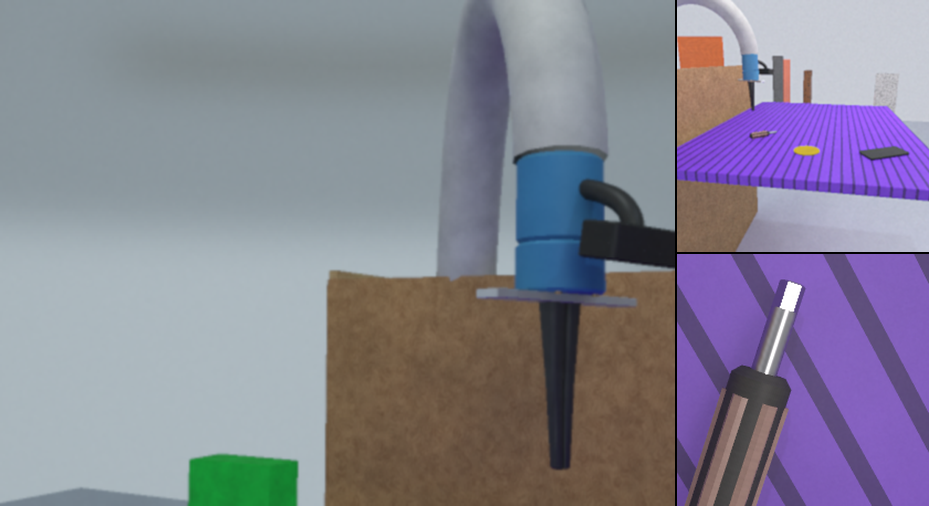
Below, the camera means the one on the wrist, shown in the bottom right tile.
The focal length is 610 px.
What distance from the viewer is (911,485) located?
255mm

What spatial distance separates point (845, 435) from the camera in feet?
0.809

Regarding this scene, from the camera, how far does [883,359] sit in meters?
0.246

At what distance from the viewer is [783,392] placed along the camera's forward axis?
0.218 m

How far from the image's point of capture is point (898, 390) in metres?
0.249
